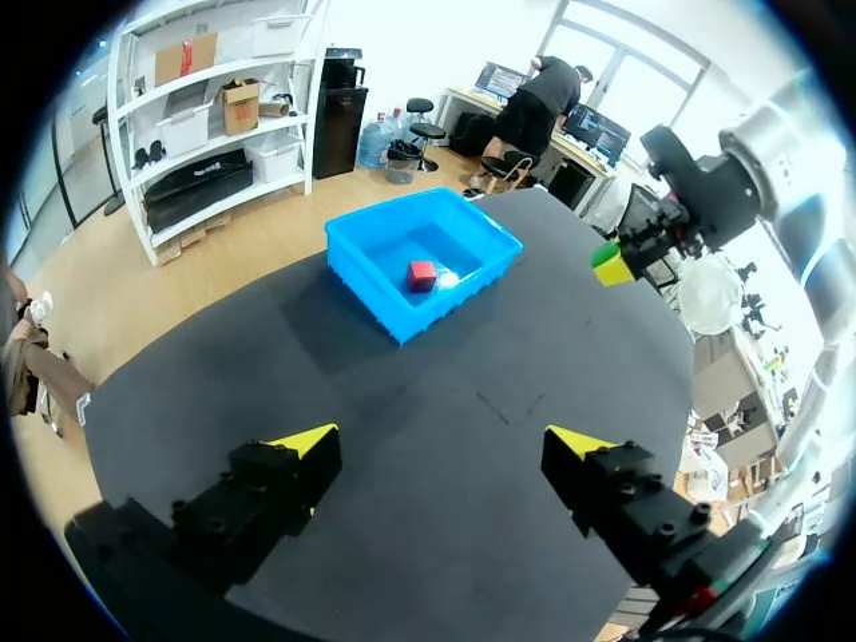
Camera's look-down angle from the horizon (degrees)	51
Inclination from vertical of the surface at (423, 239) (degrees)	86
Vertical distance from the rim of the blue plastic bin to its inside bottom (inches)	3
